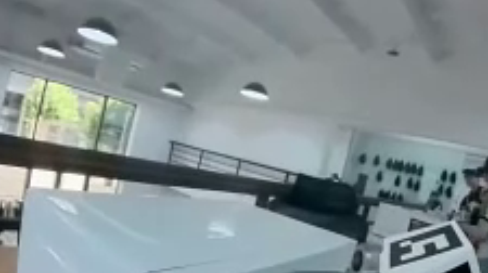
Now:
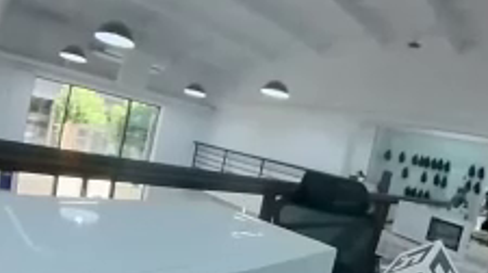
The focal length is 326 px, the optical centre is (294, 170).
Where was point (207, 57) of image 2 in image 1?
[187, 56]
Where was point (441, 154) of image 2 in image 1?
[415, 159]
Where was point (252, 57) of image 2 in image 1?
[233, 58]
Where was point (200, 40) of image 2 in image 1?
[181, 39]
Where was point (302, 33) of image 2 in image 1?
[284, 37]
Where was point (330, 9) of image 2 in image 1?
[313, 15]
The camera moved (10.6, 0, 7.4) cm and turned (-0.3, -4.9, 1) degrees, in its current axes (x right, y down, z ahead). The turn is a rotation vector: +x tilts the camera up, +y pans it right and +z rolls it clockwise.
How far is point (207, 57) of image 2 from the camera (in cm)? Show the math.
Match in image 1: (187, 56)
Lens distortion: too large to triangulate
Depth by eye ~ 647.7 cm
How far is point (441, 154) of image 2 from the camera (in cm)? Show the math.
Match in image 1: (415, 159)
Lens distortion: too large to triangulate
Depth by eye ~ 521.0 cm
